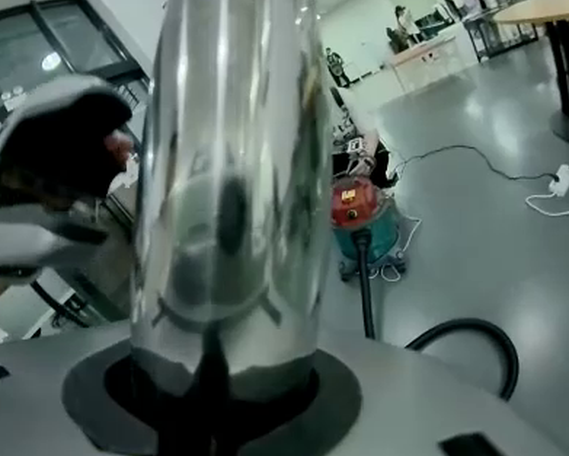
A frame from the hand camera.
**I'm trying to tell which is farther from the camera, the spot at (347, 37) or the spot at (74, 19). Answer in a sentence.**
Looking at the spot at (347, 37) and the spot at (74, 19), the one further back is the spot at (347, 37).

**Tell me the distance from the camera to the vacuum cleaner at (361, 219). I need it in meters. Answer in a sentence.**
The picture puts the vacuum cleaner at (361, 219) at a depth of 1.01 meters.

**the spot at (393, 40) vs the spot at (153, 2), which is further away
Answer in a sentence.**
Between the spot at (153, 2) and the spot at (393, 40), the one that lies farther from the camera is the spot at (393, 40).

**What's the camera's distance to the spot at (53, 26), in meters? Answer in a sentence.**
The camera depth at the spot at (53, 26) is 1.16 meters.

**Between the spot at (53, 26) and the vacuum cleaner at (361, 219), how far is it, in meters? Answer in a sentence.**
The straight-line distance between the vacuum cleaner at (361, 219) and the spot at (53, 26) is 4.38 meters.

**Q: distance between the spot at (347, 37) and the spot at (153, 2), in meters? Answer in a sentence.**
The distance of the spot at (347, 37) from the spot at (153, 2) is about 6.09 meters.

**Which is nearer to the camera, would you say: the spot at (345, 284) or the spot at (74, 293)? Answer in a sentence.**
Of the spot at (345, 284) and the spot at (74, 293), nearest the camera position is the spot at (345, 284).

